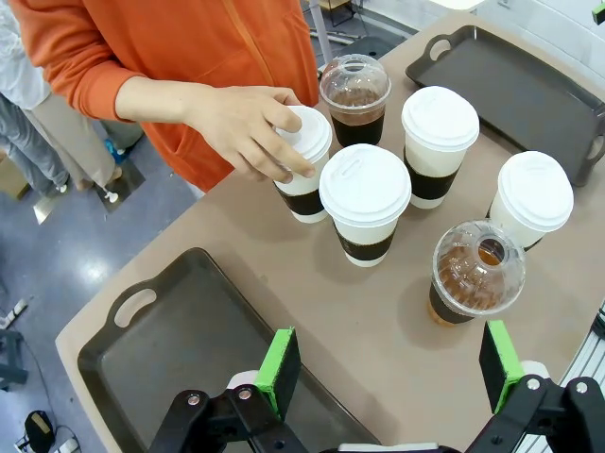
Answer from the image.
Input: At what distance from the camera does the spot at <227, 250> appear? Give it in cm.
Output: ~50.4 cm
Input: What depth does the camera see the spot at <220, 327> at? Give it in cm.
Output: ~45.2 cm
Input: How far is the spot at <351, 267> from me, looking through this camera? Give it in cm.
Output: ~46.2 cm
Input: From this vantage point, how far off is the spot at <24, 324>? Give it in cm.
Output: ~154.9 cm
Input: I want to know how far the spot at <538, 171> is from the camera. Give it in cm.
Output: ~29.1 cm
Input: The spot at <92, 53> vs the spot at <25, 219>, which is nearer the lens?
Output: The spot at <92, 53>
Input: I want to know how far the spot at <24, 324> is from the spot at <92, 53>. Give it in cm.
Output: ~199.9 cm
